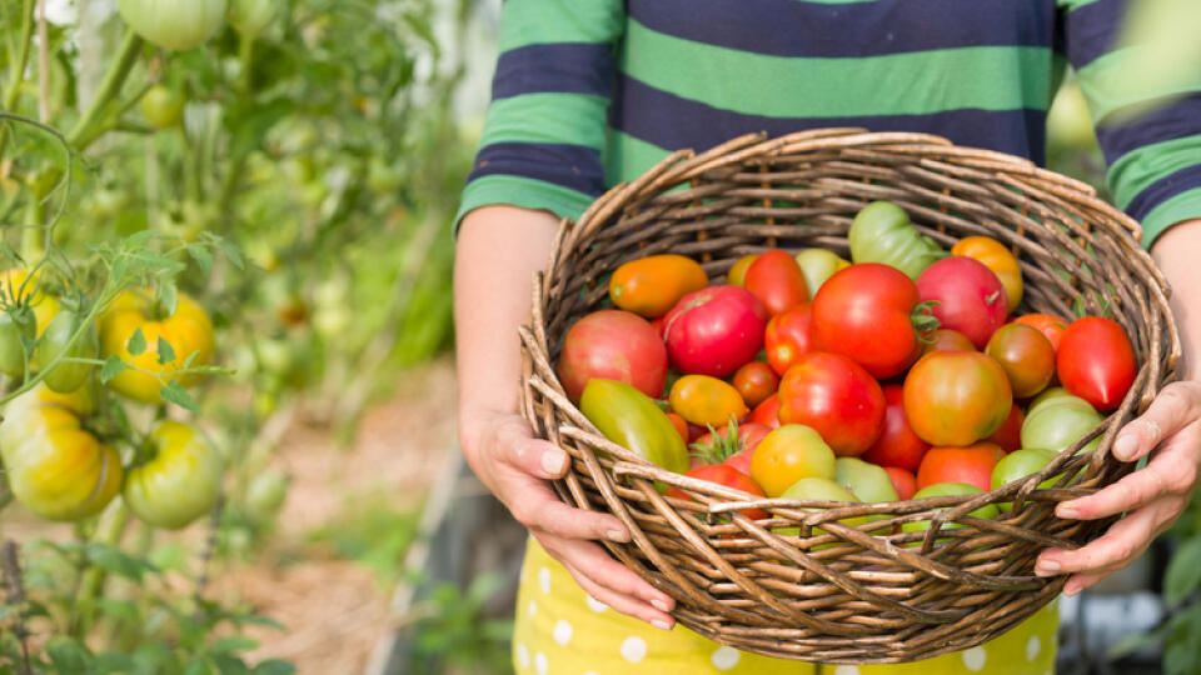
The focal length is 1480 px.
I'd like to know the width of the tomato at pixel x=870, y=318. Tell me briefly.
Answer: It's about 8.1 cm across.
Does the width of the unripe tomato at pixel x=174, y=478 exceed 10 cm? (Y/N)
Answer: N
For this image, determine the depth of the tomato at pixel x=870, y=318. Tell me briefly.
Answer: 98.2 cm.
